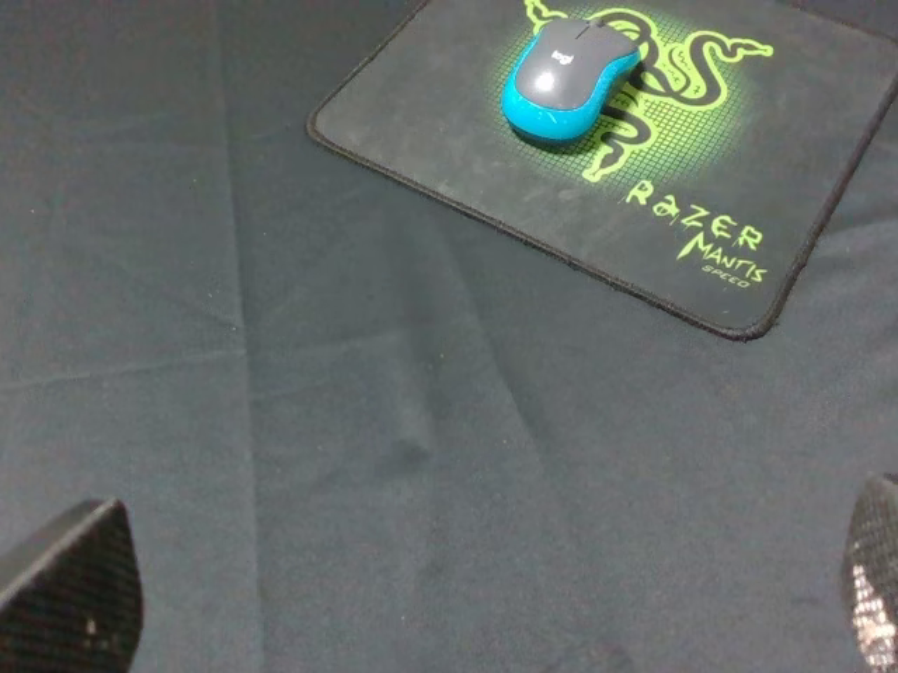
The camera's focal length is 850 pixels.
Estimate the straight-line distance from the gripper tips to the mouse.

36.6 centimetres.

